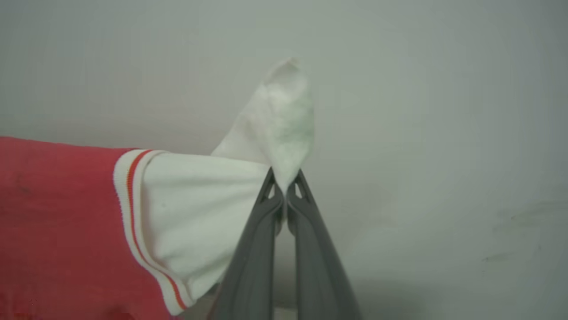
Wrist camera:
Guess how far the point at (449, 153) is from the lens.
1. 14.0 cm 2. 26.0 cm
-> 2.
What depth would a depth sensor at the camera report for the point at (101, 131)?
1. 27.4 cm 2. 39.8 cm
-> 1.
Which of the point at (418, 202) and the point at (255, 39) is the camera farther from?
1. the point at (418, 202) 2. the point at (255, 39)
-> 1.
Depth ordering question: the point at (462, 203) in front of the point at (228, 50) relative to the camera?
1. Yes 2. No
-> 2.
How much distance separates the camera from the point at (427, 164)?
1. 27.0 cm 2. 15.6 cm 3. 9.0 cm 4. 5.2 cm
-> 1.
